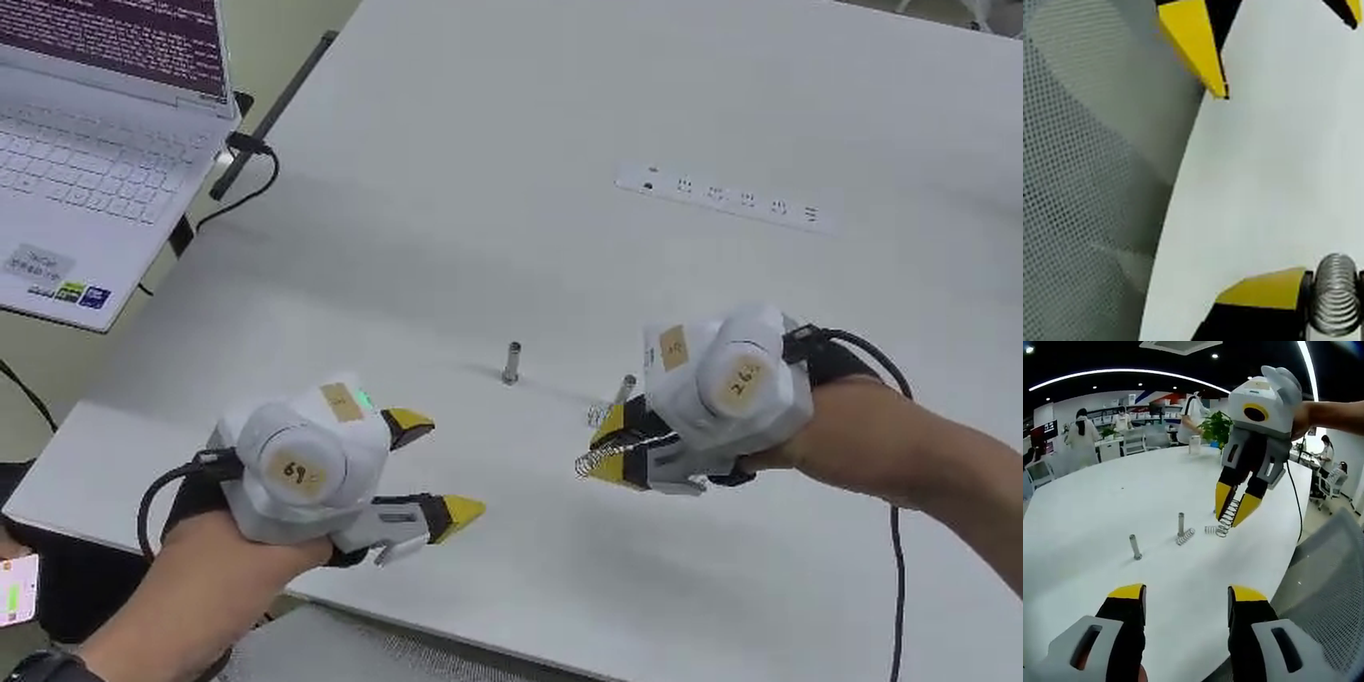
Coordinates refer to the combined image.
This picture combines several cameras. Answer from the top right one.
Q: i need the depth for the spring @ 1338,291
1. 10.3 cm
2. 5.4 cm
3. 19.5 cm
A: 1
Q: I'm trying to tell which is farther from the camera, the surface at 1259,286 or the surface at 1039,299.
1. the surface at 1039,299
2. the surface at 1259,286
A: 1
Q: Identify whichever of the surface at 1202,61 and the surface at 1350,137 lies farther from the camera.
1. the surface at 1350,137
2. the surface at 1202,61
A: 1
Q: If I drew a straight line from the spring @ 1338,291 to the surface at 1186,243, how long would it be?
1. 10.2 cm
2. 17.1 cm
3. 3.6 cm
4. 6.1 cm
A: 2
